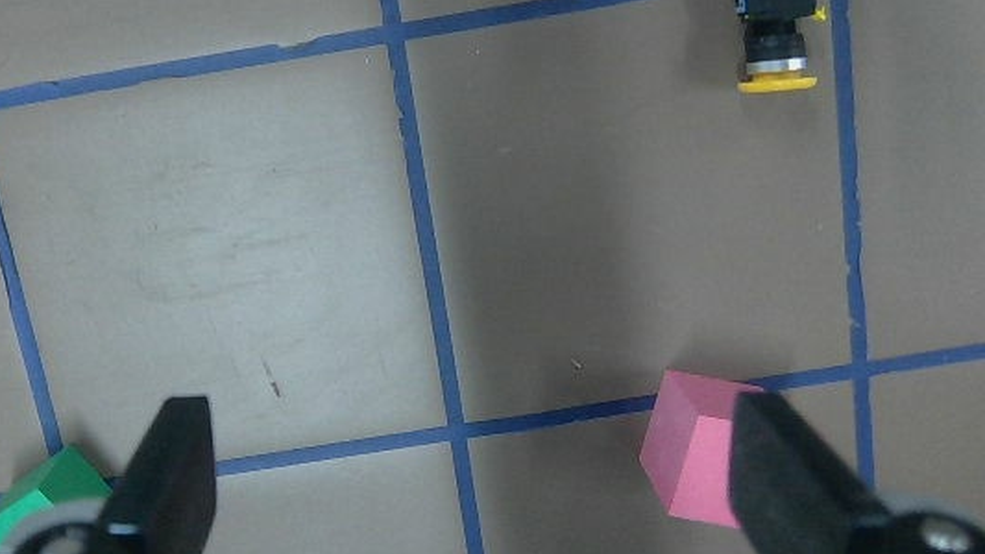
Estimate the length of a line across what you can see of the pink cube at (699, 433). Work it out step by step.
Real size ≈ 8.0 cm
Edges: (684, 518), (710, 378)
Apparent size = sqrt((710 - 684)^2 + (518 - 378)^2) = 142 px
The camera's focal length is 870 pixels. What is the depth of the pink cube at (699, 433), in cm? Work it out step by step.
Distance = focal length * real size / apparent size = 870 * 8.0 / 142 = 49.0 cm
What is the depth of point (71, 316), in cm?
49.6
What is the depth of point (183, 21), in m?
0.46
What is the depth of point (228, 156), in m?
0.48
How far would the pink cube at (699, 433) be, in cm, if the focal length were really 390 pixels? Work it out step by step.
Distance = focal length * real size / apparent size = 390 * 8.0 / 142 = 22.0 cm
